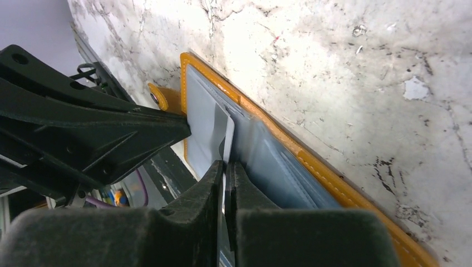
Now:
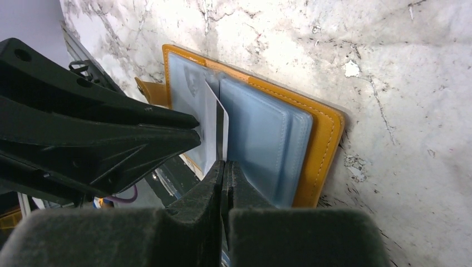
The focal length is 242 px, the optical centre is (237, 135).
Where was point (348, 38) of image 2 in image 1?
[412, 44]
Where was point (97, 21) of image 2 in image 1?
[101, 22]
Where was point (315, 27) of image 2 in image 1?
[357, 28]
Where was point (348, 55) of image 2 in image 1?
[411, 69]
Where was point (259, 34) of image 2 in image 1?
[276, 36]
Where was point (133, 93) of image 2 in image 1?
[139, 98]
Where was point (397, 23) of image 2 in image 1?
out of view
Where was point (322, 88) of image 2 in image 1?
[366, 112]
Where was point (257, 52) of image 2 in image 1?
[274, 60]
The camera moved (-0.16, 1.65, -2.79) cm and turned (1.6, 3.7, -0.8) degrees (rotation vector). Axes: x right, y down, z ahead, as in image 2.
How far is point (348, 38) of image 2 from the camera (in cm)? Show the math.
Same point in image 1: (412, 44)
Lens distortion: small
Corrected for the turn = (412, 44) rotated by (-1.6, -3.7, 0.8) degrees = (389, 58)
Shift in x = 389 - 348 = 41 px
Pixels from centre = 389 - 237 = 152 px
Depth = (focal length * move right - pixels from centre * move ahead) / shift = (242 * (-0.16) - 152 * (-2.79)) / 41 = (-38.72 - (-424.08)) / 41 = 385.36 / 41 = 9.4 cm
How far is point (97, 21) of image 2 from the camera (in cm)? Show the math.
Same point in image 1: (101, 22)
Lens distortion: small
Corrected for the turn = (101, 22) rotated by (-1.6, -3.7, 0.8) degrees = (83, 24)
Shift in x = 83 - 97 = -14 px
Pixels from centre = 83 - 237 = -154 px
Depth = (focal length * move right - pixels from centre * move ahead) / shift = (242 * (-0.16) - (-154) * (-2.79)) / (-14) = (-38.72 - 429.66) / (-14) = -468.38 / (-14) = 33.5 cm
